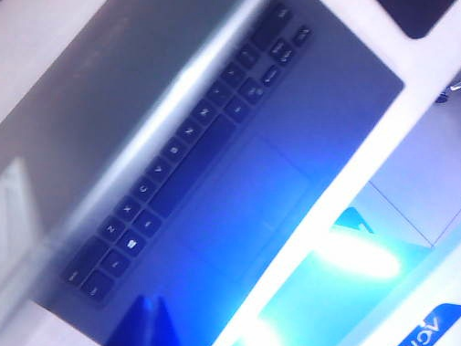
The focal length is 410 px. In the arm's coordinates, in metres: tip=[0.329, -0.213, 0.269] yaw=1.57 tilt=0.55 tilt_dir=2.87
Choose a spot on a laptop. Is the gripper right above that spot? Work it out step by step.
Laptop: at (181, 137)
Going straight down, the gripper lands at: (131, 199)
Gap right in the image: about 0.037 m
Gap up in the image: about 0.048 m
Image right, in the arm's axes = (cos(yaw), sin(yaw)) = (cos(1.57), sin(1.57)) = (0.001, 1.000)
Image up, in the arm's axes = (-sin(yaw), cos(yaw)) = (-1.000, 0.001)
Move = gap right * image right + gap up * image up = 0.037 * (0.001, 1.000) + 0.048 * (-1.000, 0.001) = (-0.048, 0.037) m
Goal = tip + move = (0.329, -0.213) + (-0.048, 0.037) = (0.281, -0.176) m
Distance to move = sqrt((-0.048)^2 + 0.037^2) = 0.061 m
Lined up (within 0.02 m)? 0.061 >= 0.02, so no
